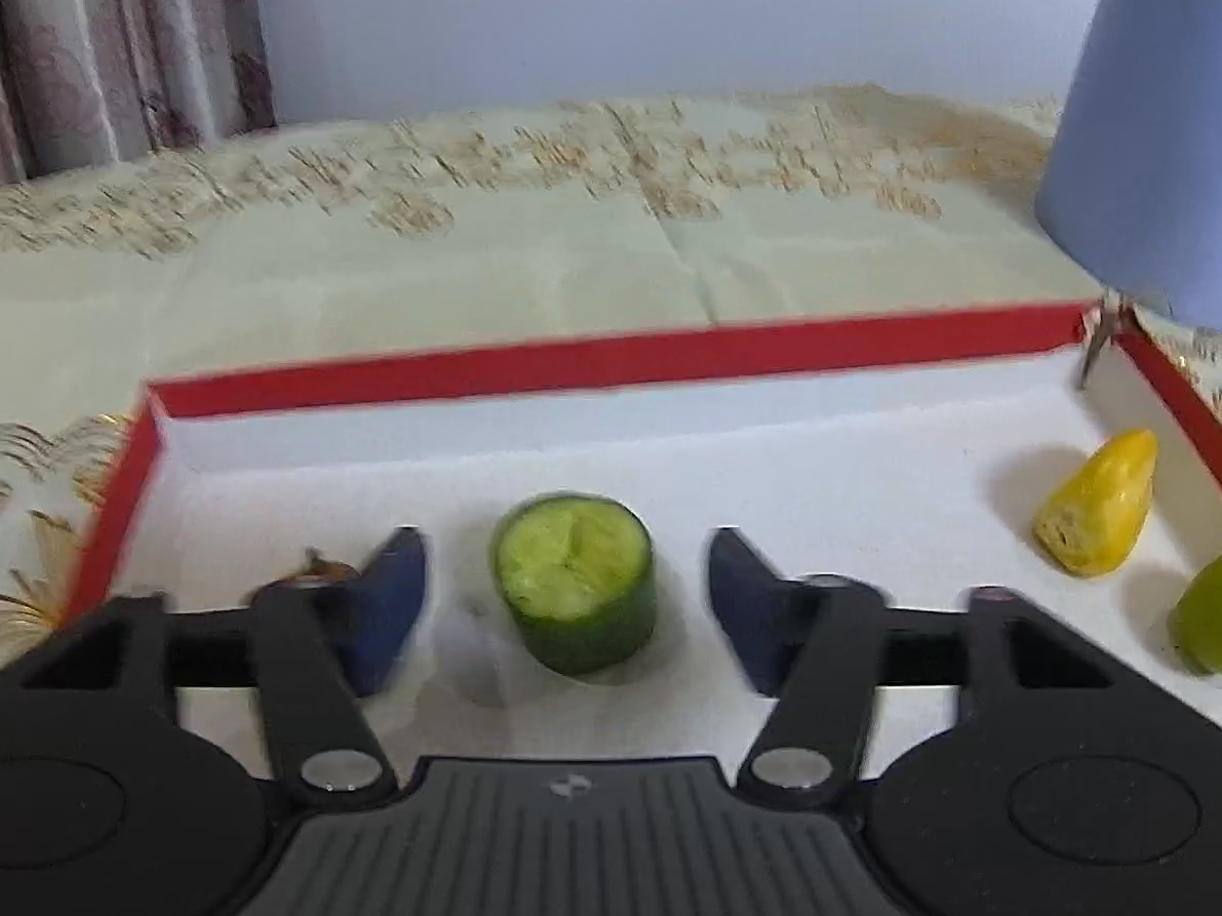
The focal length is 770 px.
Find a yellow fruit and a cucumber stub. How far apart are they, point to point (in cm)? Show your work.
Yellow fruit: pixel (1090, 522), depth ≈ 17.1 cm
Cucumber stub: pixel (572, 559), depth ≈ 15.3 cm
Difference in the image plane ≈ 14.1 cm
Depth difference = 17.1 − 15.3 = 1.8 cm
Total distance = √(difference in the image plane² + depth difference²) = √(14.1² + 1.8²) = 14.2 cm
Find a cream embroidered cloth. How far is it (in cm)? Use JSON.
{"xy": [24, 305], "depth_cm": 28.6}
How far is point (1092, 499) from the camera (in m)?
0.170
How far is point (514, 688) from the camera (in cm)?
16.5
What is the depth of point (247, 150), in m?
0.397
